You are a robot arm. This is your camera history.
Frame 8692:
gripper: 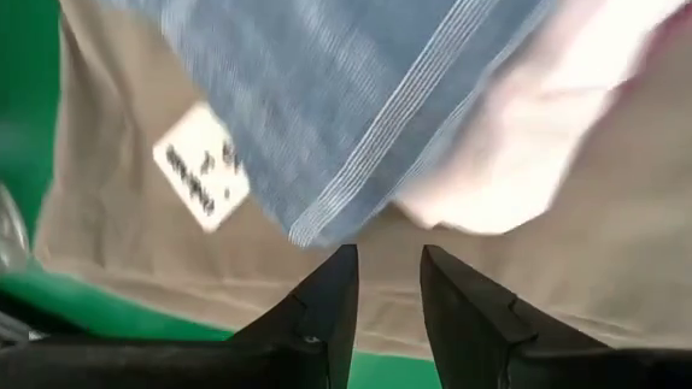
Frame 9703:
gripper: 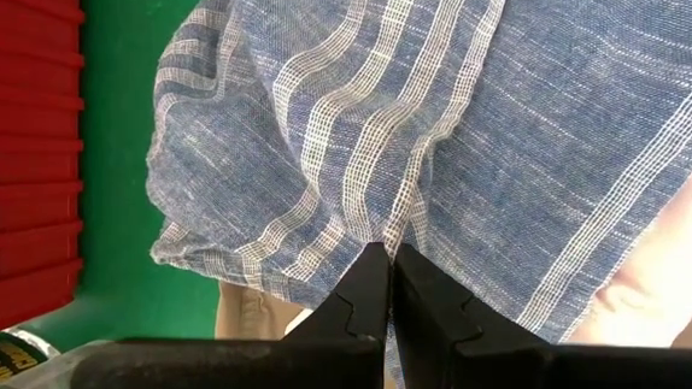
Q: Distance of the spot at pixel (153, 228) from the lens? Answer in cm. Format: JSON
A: {"result_cm": 29.1}
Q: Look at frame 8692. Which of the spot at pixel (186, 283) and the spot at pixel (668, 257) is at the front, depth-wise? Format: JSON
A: {"result": "spot at pixel (668, 257)"}
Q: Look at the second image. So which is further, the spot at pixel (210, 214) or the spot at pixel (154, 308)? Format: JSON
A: {"result": "spot at pixel (154, 308)"}
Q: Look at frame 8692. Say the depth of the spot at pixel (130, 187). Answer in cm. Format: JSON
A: {"result_cm": 18.2}
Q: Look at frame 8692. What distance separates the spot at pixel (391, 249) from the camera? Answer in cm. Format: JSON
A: {"result_cm": 15.6}
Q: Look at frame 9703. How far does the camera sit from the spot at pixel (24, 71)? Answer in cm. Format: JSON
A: {"result_cm": 25.7}
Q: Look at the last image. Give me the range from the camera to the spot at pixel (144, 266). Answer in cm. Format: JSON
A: {"result_cm": 29.8}
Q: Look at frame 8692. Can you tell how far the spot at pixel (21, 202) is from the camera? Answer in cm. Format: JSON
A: {"result_cm": 27.3}
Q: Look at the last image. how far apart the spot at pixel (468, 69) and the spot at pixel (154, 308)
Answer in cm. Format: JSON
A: {"result_cm": 28.2}
